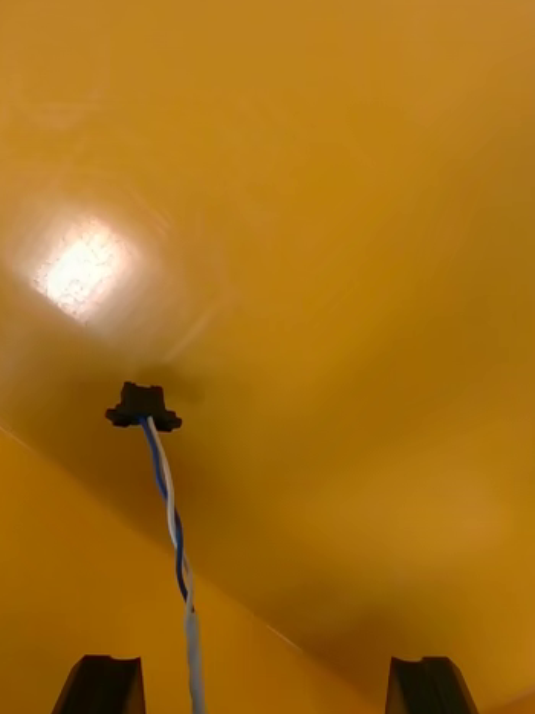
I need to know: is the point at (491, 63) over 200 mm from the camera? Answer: No
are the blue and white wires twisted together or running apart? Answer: twisted together
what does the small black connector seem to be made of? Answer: plastic
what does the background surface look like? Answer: smooth, shiny yellow-orange surface
